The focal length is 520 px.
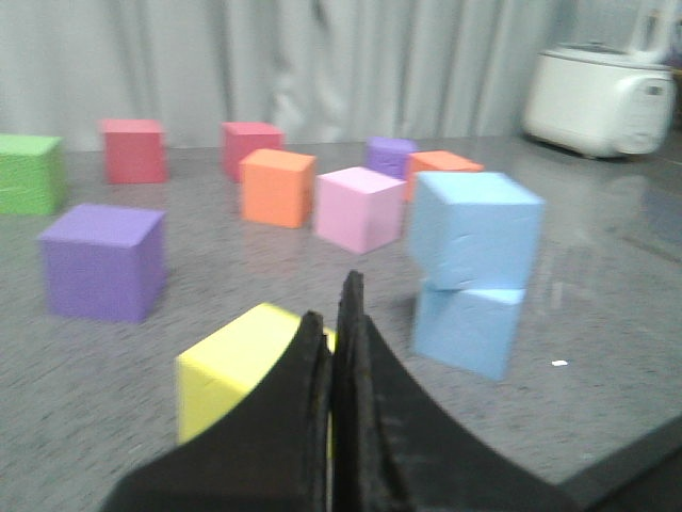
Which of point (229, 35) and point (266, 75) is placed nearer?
point (229, 35)

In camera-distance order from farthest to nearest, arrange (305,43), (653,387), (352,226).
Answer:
1. (305,43)
2. (352,226)
3. (653,387)

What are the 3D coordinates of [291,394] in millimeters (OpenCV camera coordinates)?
(-8, 26, 83)

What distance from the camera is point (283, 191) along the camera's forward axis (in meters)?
0.517

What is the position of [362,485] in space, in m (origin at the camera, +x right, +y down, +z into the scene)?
(0.003, 0.033, 0.068)

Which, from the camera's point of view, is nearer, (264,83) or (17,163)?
(17,163)

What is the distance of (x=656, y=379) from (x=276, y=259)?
0.303m

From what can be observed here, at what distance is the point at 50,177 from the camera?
1.637 ft

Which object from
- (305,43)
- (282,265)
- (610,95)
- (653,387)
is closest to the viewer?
(653,387)

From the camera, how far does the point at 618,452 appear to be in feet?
0.969

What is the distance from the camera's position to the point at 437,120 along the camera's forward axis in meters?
0.995

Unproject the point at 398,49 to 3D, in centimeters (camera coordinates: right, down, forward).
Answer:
(9.5, -31.1, 89.3)

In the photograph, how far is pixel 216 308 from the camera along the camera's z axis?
383mm

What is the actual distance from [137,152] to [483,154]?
582 mm

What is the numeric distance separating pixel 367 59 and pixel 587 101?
402 millimetres

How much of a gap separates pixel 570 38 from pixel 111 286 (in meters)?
1.050

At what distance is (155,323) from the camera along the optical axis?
358 millimetres

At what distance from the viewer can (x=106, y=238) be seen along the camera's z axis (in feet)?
1.111

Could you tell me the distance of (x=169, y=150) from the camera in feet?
2.413

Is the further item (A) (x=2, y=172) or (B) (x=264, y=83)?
(B) (x=264, y=83)

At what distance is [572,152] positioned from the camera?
39.51 inches

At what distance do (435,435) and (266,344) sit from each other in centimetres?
18.6

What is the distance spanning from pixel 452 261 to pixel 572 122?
75.8 cm
